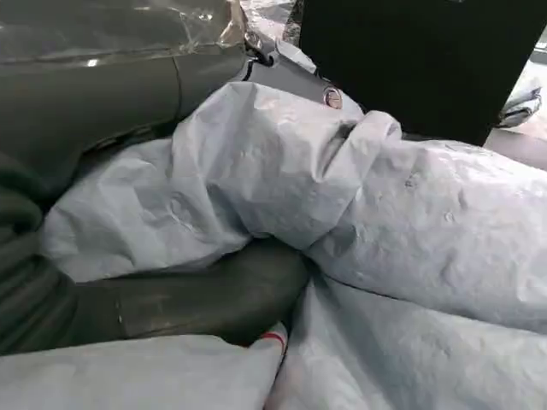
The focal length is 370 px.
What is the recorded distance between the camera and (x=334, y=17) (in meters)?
0.234

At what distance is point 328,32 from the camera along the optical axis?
0.791ft

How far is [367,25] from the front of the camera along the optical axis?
0.232 meters

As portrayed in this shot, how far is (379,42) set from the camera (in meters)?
0.237
